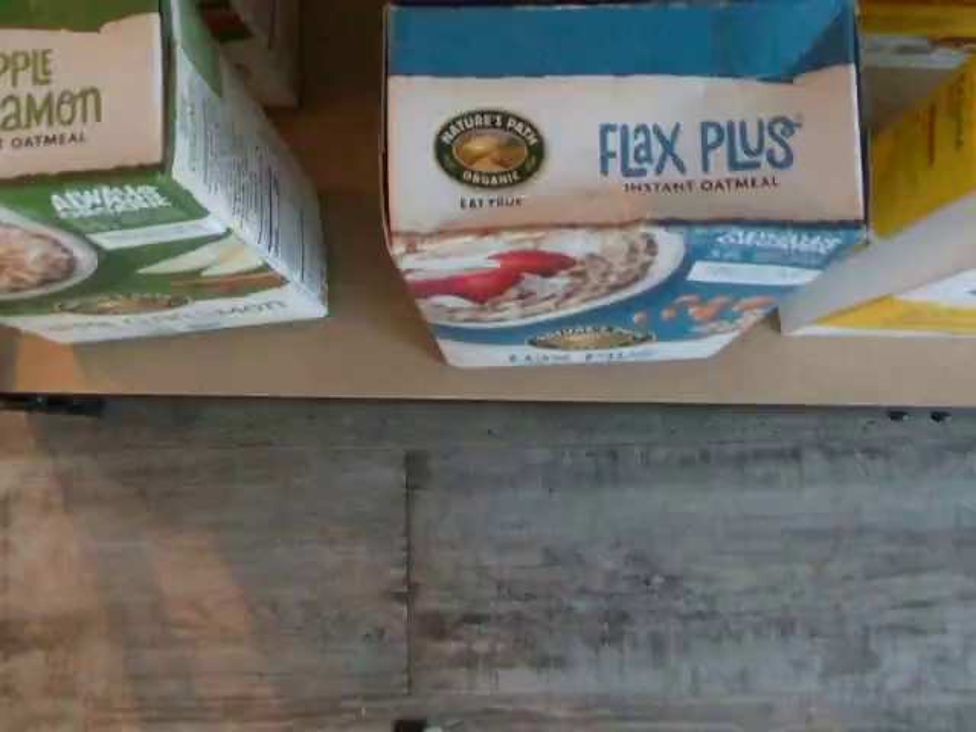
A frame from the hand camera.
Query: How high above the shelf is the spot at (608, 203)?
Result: 7.9 inches
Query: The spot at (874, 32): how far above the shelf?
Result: 1.6 inches
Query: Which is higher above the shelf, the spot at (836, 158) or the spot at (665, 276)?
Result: the spot at (836, 158)
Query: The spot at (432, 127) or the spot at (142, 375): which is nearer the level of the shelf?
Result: the spot at (142, 375)
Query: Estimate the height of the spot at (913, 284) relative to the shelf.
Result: 5.6 inches
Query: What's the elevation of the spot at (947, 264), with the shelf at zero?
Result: 6.6 inches
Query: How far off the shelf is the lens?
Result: 17.1 inches
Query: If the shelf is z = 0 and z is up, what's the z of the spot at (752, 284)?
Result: 6.1 inches
